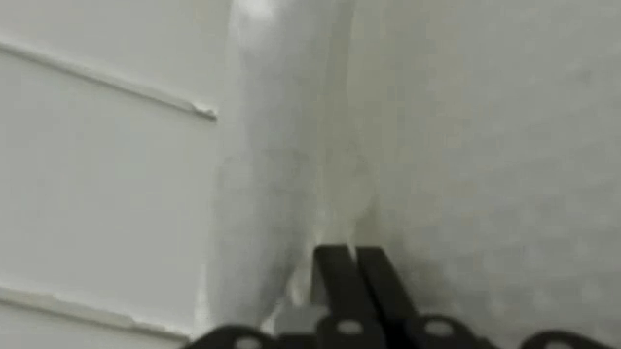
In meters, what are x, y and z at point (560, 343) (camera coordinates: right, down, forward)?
(0.042, 0.029, 0.124)

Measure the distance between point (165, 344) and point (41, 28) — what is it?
0.351 feet

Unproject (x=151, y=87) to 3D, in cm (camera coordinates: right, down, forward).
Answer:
(-5.1, -2.8, 22.7)

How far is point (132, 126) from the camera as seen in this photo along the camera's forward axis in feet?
0.716

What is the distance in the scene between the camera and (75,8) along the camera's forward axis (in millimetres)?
229

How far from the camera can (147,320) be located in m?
0.191

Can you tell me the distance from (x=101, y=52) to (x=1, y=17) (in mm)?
32

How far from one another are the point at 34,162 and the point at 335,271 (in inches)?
3.87

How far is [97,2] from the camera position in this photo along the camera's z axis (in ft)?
0.768

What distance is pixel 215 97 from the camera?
237 millimetres

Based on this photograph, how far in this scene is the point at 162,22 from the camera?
0.794 ft

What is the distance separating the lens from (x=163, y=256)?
0.663ft

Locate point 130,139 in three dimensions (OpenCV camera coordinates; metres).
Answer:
(-0.055, -0.011, 0.215)

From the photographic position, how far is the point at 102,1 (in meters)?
0.235

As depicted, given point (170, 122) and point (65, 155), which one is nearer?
point (65, 155)

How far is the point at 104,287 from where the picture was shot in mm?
189

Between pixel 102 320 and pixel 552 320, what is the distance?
0.111 meters

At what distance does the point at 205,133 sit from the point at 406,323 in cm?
11.8

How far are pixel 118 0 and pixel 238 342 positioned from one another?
0.159 meters
